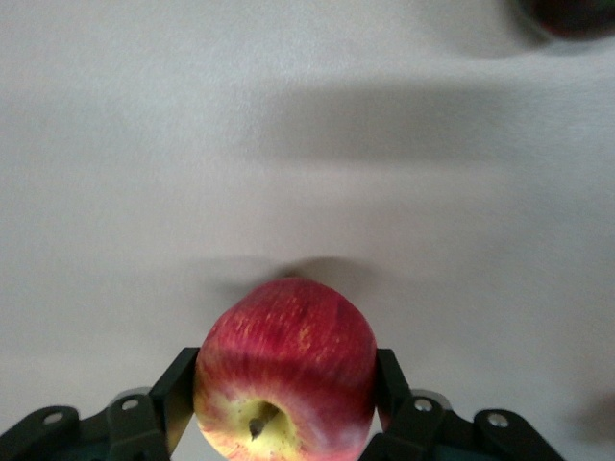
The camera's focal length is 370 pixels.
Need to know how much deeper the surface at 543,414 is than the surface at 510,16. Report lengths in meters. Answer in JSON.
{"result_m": 0.053}
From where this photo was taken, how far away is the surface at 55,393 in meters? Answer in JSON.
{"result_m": 0.225}
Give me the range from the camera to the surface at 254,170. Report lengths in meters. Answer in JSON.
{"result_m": 0.172}
